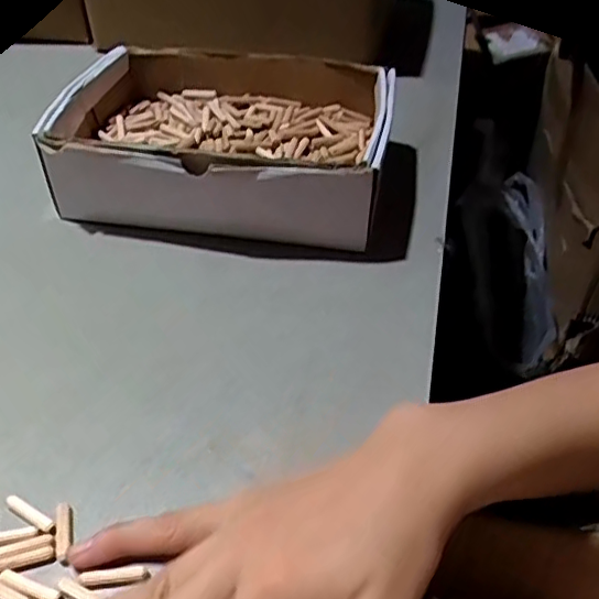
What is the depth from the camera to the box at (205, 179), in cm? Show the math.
Edge pixels: (36, 122), (383, 159)
Physical size across the view ≈ 30.0 cm
Size in pixels = √((383 − 36)² + (159 − 122)²) = 349 px
Focal length ≈ 630 px
Depth = focal length × physical size / size in pixels = 630 × 30.0 / 349 = 54.2 cm
